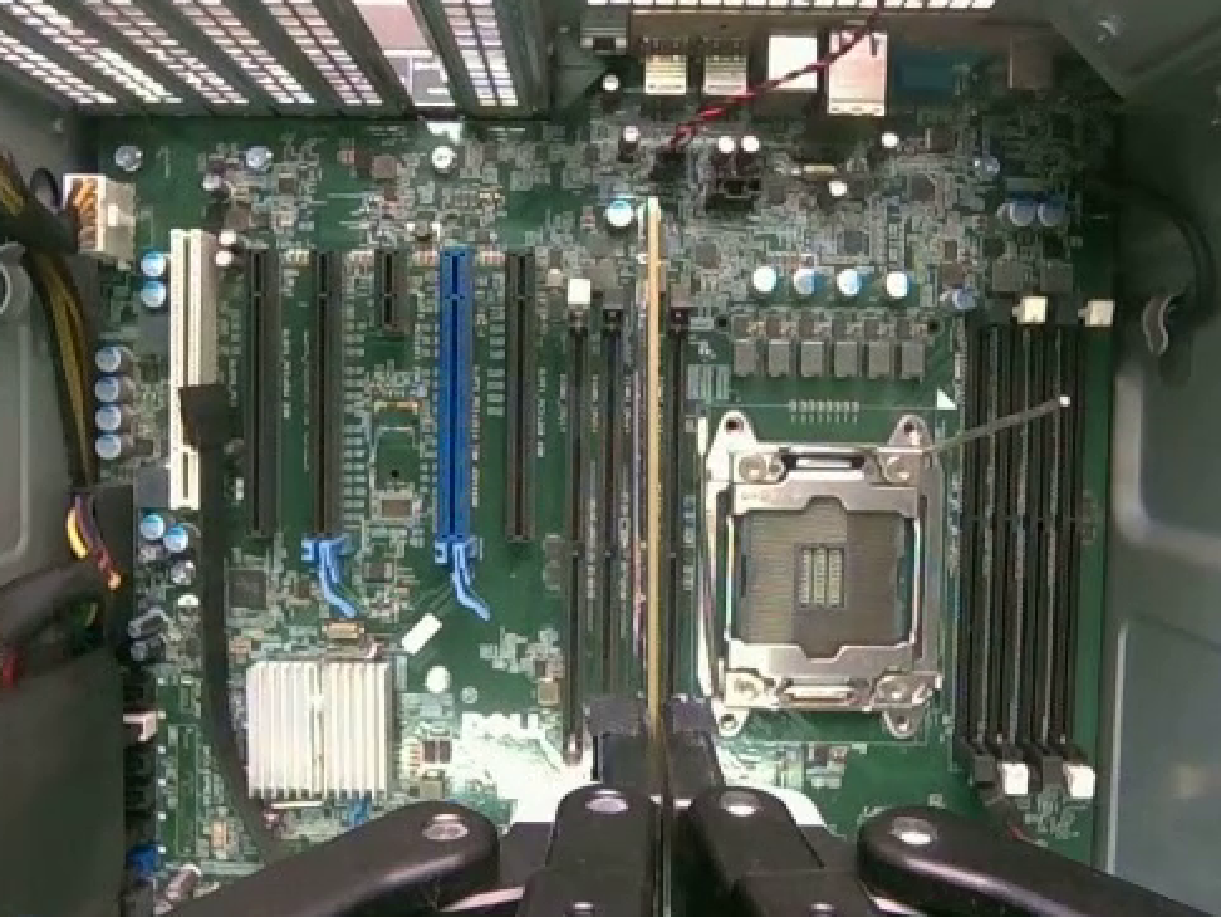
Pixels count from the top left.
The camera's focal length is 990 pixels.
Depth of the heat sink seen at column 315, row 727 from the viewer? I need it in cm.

31.1

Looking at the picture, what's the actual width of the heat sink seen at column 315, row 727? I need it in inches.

1.8

